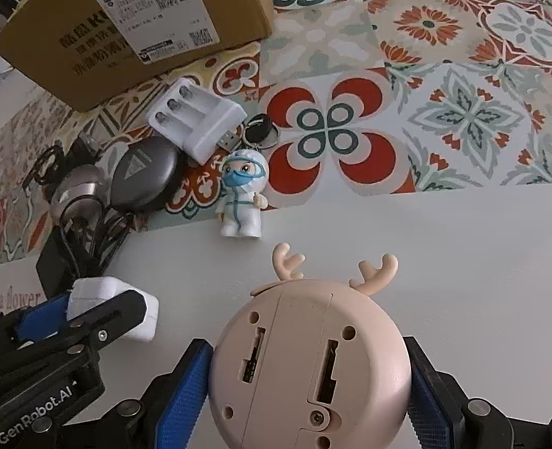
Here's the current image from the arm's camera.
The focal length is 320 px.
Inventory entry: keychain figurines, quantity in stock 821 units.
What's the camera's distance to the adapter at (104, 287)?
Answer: 14.9 centimetres
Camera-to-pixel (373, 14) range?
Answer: 22.1 centimetres
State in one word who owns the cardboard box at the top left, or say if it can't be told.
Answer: Unknown
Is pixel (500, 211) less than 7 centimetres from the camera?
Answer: nope
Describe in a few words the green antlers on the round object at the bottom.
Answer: The antlers are pinkish-beige, not green.
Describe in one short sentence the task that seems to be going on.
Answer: A robot gripper seems to be picking up or holding a round pink object with antlers at a cluttered table.
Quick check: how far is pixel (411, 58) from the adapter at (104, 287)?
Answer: 24.1 centimetres
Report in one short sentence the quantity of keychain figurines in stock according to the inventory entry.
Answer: The inventory entry lists 821 units in stock.
